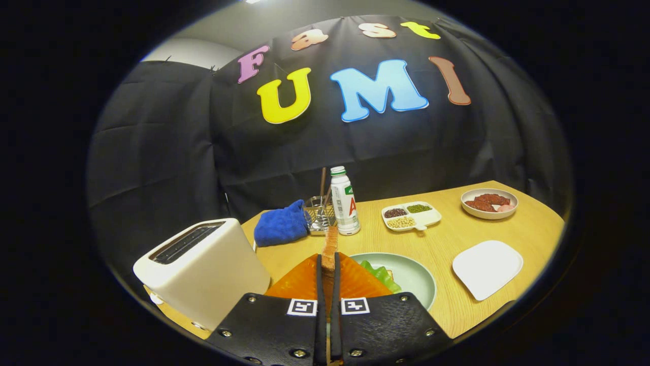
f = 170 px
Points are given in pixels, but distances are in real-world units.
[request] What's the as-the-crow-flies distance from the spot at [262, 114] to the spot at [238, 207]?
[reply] 67.5 cm
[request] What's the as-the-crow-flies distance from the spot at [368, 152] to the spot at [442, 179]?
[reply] 33.7 cm
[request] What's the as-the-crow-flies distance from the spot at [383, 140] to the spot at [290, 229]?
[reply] 49.8 cm
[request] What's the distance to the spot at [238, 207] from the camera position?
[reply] 96.4 cm
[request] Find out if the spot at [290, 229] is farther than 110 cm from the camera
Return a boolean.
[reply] False
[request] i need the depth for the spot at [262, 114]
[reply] 73.9 cm
